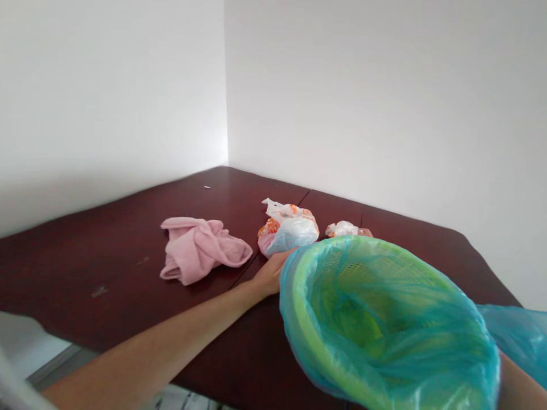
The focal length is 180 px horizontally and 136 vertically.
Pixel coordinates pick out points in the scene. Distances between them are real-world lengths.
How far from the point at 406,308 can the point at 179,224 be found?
567 mm

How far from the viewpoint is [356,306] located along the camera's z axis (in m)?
0.38

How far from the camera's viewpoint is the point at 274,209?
58.6 cm

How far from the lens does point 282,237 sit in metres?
0.47

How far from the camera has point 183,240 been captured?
1.501 ft

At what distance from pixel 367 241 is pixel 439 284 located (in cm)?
14.0

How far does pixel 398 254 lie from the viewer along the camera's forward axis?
0.985 feet

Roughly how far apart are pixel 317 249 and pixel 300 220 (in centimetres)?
21.6

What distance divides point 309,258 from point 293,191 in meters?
0.62

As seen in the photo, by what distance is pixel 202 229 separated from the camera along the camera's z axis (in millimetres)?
473

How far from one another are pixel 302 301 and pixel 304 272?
0.04 m

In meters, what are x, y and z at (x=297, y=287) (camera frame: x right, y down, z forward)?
(0.031, 0.138, 0.224)

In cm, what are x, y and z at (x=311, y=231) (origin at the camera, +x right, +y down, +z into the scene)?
(10.7, 10.1, 48.9)

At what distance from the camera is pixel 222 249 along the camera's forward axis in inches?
17.16

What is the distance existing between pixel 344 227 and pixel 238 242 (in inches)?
11.71

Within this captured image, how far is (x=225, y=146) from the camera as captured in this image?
1006 millimetres

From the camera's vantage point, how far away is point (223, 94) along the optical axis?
2.676ft

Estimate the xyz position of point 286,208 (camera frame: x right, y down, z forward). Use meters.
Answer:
(0.045, 0.016, 0.602)
